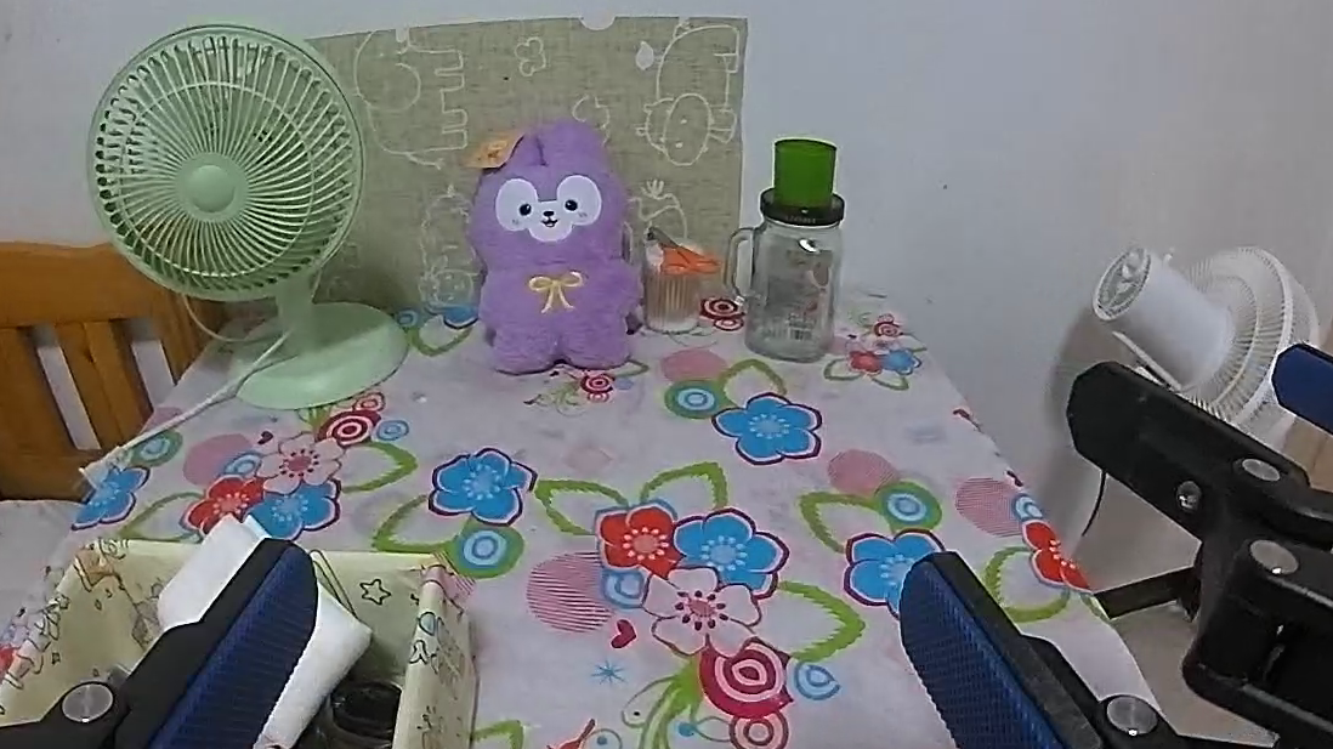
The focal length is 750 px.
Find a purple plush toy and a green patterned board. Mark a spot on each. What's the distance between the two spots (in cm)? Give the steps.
Purple plush toy: at (554, 256), depth: about 62.2 cm
Green patterned board: at (548, 98), depth: about 67.7 cm
Offset in the image plane: about 15.7 cm
Depth offset = 67.7 - 62.2 = 5.5 cm
Distance = sqrt(offset in the image plane^2 + depth offset^2) = sqrt(15.7^2 + 5.5^2) = 16.6 cm
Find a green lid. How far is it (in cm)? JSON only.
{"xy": [806, 172], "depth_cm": 58.1}
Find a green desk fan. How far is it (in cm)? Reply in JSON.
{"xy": [232, 196], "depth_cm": 46.9}
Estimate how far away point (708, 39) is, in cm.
65.6
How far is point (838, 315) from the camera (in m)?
0.724
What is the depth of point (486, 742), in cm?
33.1
